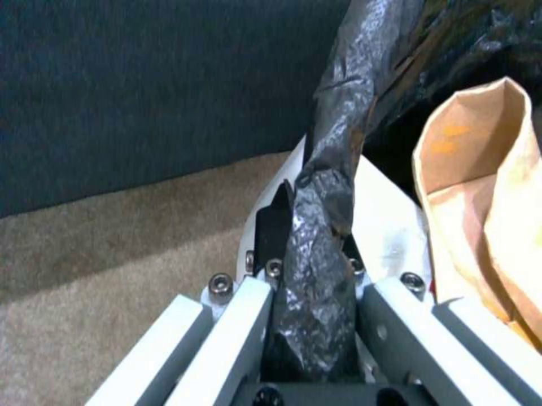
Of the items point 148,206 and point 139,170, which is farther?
point 148,206

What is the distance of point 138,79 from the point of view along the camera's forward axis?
0.154 meters

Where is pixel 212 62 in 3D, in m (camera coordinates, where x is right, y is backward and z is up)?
(-0.034, -0.167, 0.063)

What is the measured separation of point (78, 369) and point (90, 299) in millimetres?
61

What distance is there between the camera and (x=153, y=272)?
1.264 feet

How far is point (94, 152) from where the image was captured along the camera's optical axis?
0.585 feet

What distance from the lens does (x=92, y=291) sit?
352 mm

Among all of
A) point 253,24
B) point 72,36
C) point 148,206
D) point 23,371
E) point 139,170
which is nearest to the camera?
point 72,36

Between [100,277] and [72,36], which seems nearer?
[72,36]

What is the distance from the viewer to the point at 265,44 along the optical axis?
0.174 meters

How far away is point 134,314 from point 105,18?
0.310m

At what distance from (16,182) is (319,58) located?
0.211m

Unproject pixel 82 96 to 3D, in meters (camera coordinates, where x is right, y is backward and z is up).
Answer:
(-0.100, -0.148, 0.042)

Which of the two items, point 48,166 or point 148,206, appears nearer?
point 48,166

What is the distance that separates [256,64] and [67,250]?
0.331 m

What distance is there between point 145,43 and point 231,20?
0.046m

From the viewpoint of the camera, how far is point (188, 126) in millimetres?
197

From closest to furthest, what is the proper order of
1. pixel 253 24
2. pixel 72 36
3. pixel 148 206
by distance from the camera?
pixel 72 36
pixel 253 24
pixel 148 206

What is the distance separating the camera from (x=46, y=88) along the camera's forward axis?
0.450 feet

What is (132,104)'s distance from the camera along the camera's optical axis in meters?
0.165

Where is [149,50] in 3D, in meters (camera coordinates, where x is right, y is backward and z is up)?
(-0.063, -0.145, 0.059)

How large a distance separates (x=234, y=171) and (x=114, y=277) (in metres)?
0.221

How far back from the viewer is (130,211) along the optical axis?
1.319 ft
